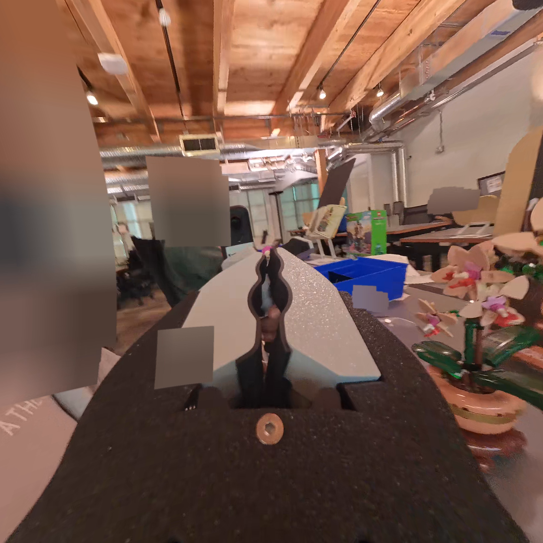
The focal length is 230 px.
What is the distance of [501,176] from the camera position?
2.451 metres

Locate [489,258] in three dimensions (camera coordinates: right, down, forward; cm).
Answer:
(14.9, -0.9, 15.5)

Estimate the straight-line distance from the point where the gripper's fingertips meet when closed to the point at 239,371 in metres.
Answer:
0.086

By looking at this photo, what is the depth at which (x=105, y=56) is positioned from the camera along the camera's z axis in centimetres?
244.7

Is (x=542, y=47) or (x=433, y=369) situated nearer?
(x=433, y=369)

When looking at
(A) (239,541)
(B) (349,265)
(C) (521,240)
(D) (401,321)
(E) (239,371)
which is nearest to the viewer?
(A) (239,541)

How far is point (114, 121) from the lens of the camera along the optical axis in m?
3.923

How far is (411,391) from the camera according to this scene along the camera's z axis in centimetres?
6.0

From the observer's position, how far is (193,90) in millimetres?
3747

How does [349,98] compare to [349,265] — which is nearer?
[349,265]

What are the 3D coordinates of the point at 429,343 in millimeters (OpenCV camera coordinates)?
(202, 92, 292)

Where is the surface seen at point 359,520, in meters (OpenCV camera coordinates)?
(0.015, 0.042, 0.038)

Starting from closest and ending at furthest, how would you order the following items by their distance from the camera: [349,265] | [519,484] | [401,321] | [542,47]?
[519,484] → [401,321] → [349,265] → [542,47]

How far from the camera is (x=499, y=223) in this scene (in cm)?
46.2

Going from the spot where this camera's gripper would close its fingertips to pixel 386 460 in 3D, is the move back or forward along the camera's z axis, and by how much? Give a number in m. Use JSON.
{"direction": "back", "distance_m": 0.098}

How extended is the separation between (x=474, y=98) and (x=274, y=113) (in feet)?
11.642

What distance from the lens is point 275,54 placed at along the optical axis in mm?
3250

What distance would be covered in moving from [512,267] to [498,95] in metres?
5.767

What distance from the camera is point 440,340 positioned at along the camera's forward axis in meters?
0.443

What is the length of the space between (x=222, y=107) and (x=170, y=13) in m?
1.285

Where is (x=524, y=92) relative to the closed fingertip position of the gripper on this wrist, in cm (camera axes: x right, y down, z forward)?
(381.9, -269.0, 329.1)

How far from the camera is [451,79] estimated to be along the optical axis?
3.460 metres

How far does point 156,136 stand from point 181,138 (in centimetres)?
71.2

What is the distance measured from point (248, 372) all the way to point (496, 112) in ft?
19.280

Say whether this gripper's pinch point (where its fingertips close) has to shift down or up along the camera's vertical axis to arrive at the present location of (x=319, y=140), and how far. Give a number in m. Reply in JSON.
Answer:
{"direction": "up", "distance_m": 2.841}

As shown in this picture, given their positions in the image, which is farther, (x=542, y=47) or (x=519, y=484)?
(x=542, y=47)

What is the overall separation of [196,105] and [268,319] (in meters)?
5.107
